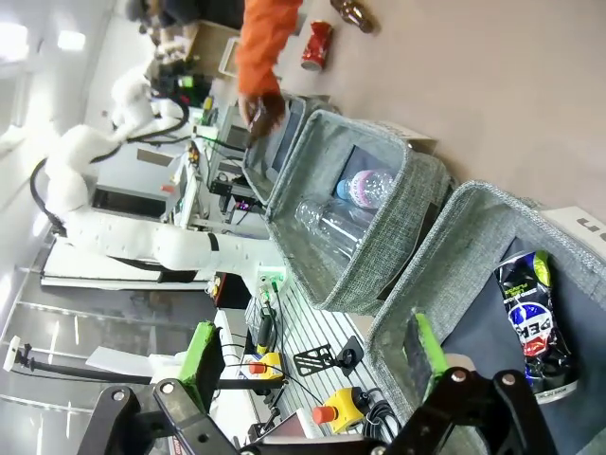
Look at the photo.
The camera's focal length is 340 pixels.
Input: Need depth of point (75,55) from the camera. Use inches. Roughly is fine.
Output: 129 inches.
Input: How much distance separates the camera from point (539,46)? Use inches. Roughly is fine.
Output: It's 11 inches away.
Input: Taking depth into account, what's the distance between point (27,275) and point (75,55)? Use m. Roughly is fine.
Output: That's roughly 2.85 meters.
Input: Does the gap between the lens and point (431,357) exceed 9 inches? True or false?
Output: false
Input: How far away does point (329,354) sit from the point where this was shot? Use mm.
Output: Depth: 711 millimeters.
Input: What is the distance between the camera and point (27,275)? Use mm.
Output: 3284 millimeters, roughly.
